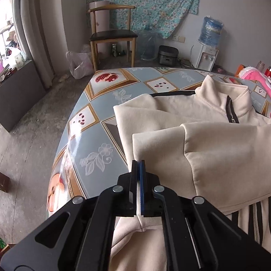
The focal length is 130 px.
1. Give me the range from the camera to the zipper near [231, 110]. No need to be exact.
25 centimetres
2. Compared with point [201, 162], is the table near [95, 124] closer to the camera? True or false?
False
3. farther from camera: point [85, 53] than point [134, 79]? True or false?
True
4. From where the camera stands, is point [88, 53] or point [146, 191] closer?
Point [146, 191]
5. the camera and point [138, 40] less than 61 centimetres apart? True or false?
False
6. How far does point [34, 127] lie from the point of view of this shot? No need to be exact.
78 centimetres
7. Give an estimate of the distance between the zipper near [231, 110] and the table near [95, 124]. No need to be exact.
31 centimetres
